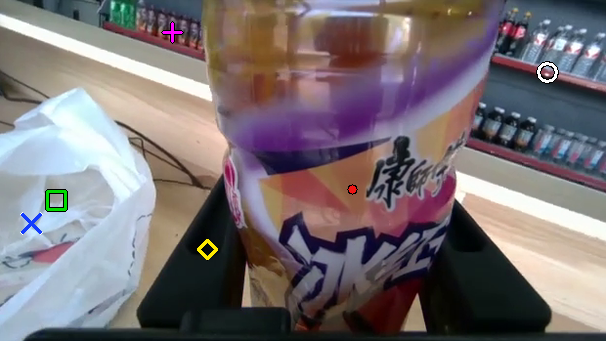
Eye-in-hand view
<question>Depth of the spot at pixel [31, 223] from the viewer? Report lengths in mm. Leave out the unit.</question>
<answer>323</answer>
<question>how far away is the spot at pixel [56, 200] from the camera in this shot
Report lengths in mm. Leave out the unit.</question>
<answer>345</answer>
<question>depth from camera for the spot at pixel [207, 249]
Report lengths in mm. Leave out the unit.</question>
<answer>85</answer>
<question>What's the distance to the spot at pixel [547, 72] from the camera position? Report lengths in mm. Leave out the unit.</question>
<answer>1396</answer>
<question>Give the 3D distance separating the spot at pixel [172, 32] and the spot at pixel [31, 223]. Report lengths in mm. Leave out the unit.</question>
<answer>1761</answer>
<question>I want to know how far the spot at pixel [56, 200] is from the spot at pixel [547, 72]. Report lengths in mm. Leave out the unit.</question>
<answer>1771</answer>
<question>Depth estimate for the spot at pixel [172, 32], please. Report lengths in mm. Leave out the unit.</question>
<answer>1801</answer>
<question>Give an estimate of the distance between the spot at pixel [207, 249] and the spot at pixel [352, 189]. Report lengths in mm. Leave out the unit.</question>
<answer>44</answer>
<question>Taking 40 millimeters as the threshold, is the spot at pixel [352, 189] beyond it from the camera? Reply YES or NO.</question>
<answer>YES</answer>
